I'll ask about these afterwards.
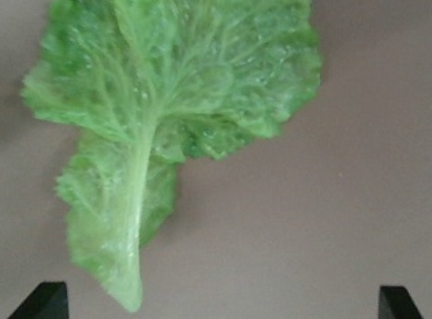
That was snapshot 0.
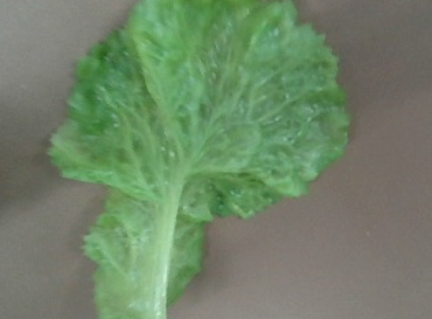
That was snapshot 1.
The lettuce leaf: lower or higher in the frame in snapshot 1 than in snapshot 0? lower
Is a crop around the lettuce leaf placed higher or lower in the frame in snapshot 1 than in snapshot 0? lower
